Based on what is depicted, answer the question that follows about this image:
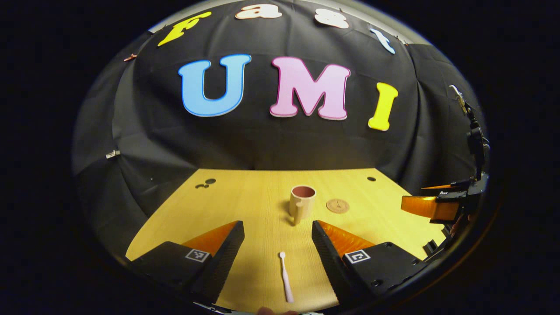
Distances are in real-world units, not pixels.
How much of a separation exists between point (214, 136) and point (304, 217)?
1.706 ft

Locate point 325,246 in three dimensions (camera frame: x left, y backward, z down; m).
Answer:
(-0.038, -0.090, 0.080)

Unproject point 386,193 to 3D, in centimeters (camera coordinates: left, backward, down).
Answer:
(-52.1, -52.0, 17.8)

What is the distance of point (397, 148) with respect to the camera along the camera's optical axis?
0.67 m

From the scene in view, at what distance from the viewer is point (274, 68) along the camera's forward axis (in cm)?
42.6

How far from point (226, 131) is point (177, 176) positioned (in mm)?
408

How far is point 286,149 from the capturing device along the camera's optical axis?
2.113 feet

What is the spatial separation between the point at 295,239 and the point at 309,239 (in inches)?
1.54

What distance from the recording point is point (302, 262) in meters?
0.25

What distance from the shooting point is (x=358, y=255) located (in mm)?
61

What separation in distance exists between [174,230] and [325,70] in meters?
0.85

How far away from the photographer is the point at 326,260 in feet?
0.27

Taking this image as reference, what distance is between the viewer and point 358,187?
58.6 cm

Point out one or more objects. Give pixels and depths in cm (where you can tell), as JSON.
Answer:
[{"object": "round brown coaster", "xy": [337, 205], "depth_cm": 46.7}, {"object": "wooden desktop", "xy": [262, 196], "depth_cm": 51.6}, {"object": "beige cup", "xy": [302, 204], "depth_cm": 35.3}, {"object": "pale pink toothbrush", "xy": [285, 276]}]

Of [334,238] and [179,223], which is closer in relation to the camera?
[334,238]

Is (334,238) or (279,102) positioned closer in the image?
(334,238)

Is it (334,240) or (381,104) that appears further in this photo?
(381,104)

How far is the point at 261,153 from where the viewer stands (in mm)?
651
